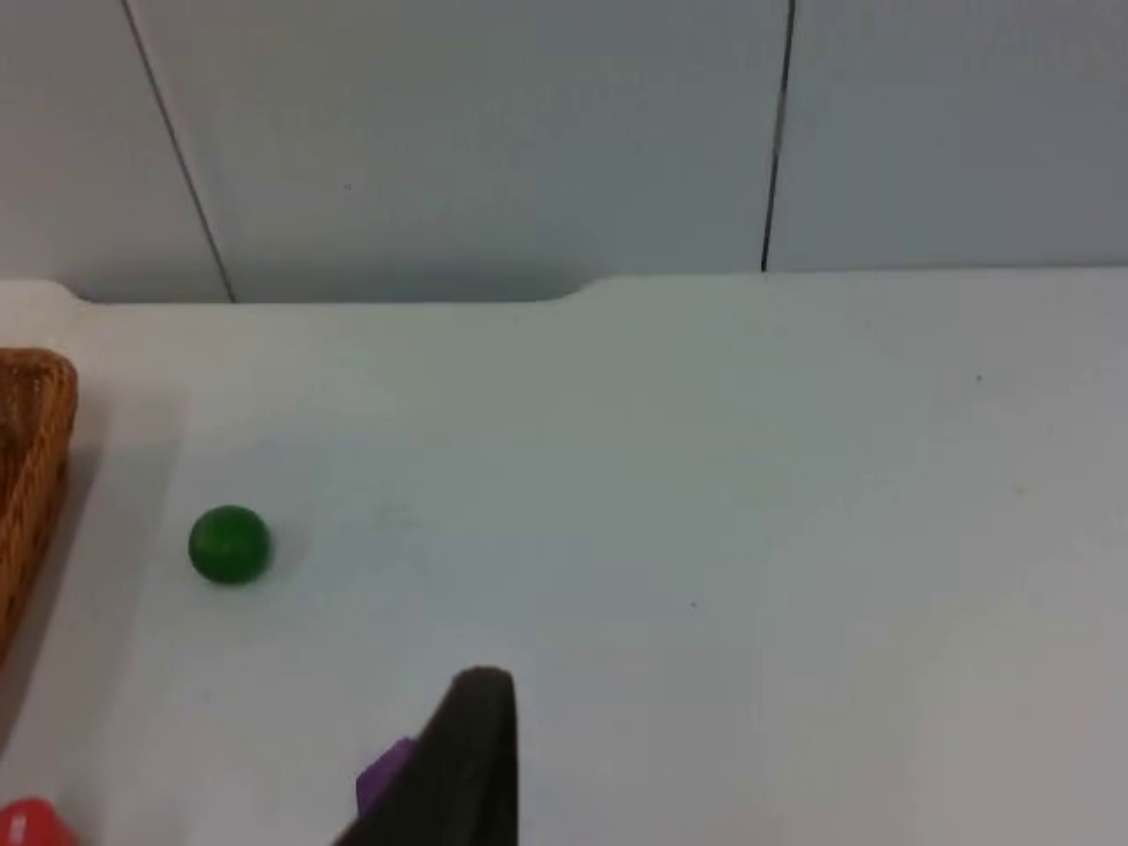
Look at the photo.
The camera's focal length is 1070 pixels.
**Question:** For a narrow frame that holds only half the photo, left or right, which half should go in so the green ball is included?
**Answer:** Left

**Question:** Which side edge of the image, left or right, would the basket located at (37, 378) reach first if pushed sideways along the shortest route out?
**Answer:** Left

